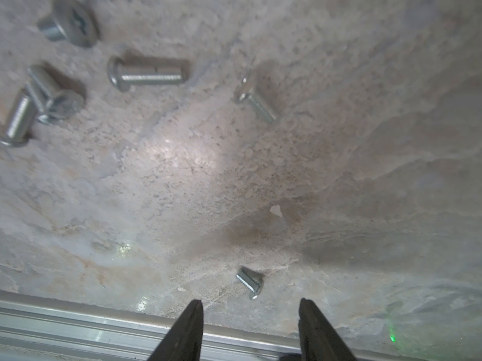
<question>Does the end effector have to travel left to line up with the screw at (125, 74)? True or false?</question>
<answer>True</answer>
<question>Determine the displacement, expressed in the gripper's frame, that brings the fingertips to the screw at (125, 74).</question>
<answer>Left: 4.3 centimeters, then up: 9.0 centimeters, then forward: 1.5 centimeters</answer>
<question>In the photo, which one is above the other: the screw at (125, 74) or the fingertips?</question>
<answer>The screw at (125, 74)</answer>
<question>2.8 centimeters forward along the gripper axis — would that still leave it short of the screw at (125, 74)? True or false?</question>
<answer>False</answer>
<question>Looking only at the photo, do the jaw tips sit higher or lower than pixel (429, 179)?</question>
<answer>Lower</answer>
